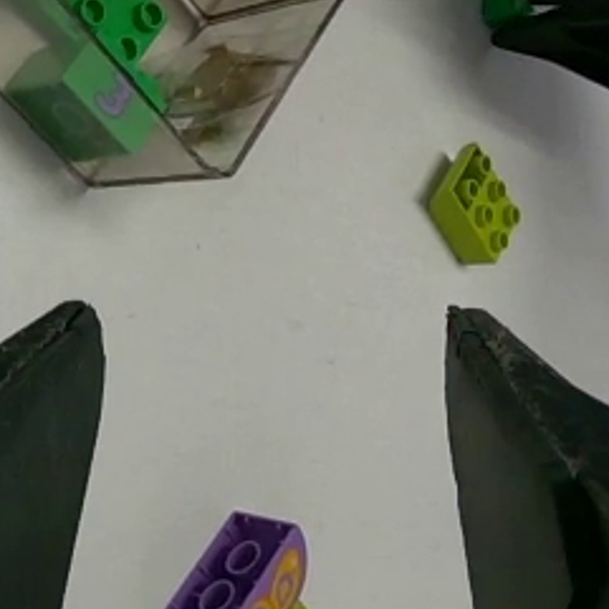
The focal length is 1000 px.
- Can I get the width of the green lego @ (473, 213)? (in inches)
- 1.4 inches
